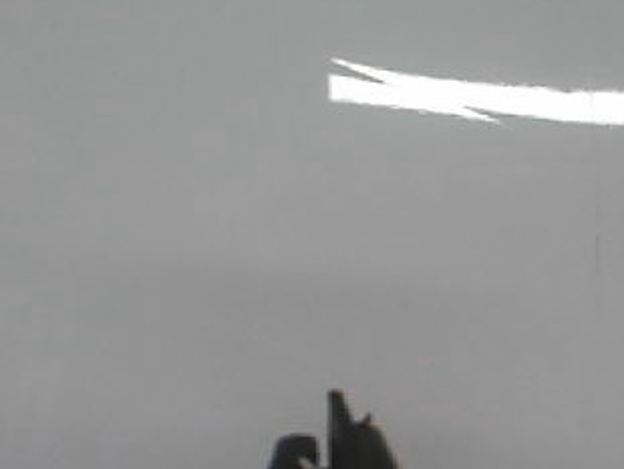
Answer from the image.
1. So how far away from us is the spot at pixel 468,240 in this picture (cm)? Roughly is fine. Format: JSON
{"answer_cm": 34}
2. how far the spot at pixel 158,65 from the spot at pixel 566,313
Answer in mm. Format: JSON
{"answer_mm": 169}
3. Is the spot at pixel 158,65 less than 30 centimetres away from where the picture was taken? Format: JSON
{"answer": false}
